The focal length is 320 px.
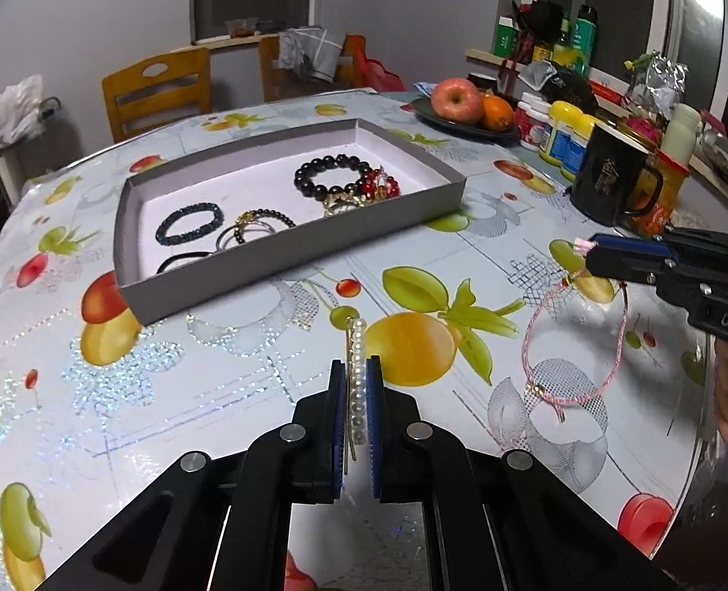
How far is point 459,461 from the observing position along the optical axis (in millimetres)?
68

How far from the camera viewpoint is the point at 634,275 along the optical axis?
0.12 metres

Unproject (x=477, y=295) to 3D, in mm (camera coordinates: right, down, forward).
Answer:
(83, 0, 225)

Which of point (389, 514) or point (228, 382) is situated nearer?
point (389, 514)

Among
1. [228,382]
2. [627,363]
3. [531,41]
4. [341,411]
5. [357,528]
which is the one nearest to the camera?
[341,411]

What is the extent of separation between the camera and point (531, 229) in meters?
0.30

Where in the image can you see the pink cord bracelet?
(575, 343)

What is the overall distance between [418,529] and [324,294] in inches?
6.11

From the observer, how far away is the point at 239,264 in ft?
0.65

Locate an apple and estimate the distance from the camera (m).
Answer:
[456,97], 0.426 m

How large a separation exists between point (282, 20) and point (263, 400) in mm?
1510

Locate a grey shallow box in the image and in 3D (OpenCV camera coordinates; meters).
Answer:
(284,251), at (-0.053, -0.030, 0.212)

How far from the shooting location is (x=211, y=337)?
0.604ft

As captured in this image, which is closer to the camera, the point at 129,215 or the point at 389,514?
the point at 389,514

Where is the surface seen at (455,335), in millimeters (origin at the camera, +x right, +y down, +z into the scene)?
(58, 26, 199)

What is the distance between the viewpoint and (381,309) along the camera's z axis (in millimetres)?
210

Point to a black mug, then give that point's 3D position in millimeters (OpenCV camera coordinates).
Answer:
[615, 182], at (302, -133, 283)

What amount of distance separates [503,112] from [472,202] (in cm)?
28.2

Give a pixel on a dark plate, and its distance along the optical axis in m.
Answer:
(442, 119), 0.450 m

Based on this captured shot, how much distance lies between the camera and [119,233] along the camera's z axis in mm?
204

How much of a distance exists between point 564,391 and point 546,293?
8.9cm

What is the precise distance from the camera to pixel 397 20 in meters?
1.07

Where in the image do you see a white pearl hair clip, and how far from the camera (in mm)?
(357, 379), 130 mm
